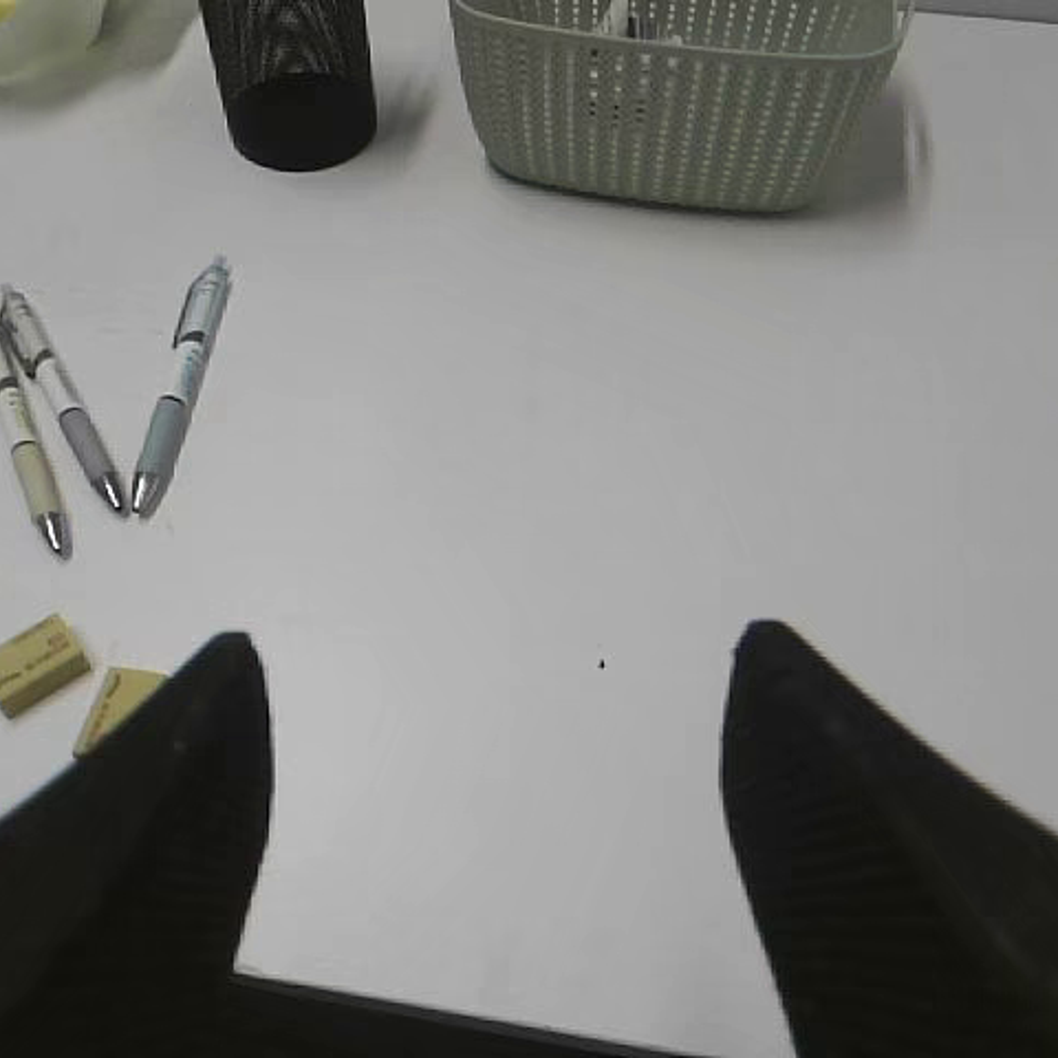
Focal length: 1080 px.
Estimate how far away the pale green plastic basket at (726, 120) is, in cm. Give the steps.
Real size ≈ 16.9 cm
Opposite edges: (470, 105), (862, 105)
Size in pixels = 862 − 470 = 392 px
Distance = focal length × real size / size in pixels = 1080 × 16.9 / 392 = 46.6 cm
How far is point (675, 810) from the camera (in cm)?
33.5
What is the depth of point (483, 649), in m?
0.369
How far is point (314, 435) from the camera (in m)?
0.426
